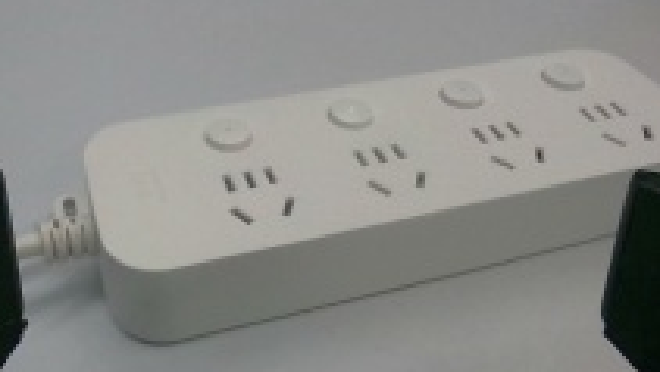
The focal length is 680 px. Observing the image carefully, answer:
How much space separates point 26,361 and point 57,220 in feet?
0.138

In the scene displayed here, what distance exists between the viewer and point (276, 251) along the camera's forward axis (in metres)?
0.183

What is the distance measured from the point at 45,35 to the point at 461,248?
0.226m

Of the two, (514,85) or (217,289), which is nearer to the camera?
(217,289)

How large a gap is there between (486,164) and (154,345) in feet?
0.376

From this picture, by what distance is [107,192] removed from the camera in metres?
0.192

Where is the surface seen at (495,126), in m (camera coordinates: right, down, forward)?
(0.054, -0.019, 0.232)

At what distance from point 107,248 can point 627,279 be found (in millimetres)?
128

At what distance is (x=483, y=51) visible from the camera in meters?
0.335

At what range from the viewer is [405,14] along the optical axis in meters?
0.358

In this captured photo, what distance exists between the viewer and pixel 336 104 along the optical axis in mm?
233

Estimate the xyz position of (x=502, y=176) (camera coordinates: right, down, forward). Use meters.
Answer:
(0.051, -0.002, 0.212)

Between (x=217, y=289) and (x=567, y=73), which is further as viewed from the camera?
(x=567, y=73)

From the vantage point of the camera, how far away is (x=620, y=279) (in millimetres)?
97

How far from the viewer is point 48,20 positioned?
0.332 metres

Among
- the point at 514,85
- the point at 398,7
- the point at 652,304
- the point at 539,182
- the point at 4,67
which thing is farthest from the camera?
the point at 398,7

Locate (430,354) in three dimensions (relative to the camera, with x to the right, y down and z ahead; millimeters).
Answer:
(28, 49, 198)

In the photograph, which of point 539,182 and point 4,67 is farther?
point 4,67

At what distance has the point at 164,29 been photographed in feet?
1.088

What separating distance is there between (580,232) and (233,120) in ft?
0.393

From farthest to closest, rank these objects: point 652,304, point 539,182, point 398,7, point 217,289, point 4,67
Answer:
point 398,7, point 4,67, point 539,182, point 217,289, point 652,304

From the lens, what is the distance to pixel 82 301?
7.91 inches

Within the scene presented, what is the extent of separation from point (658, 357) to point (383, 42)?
261mm
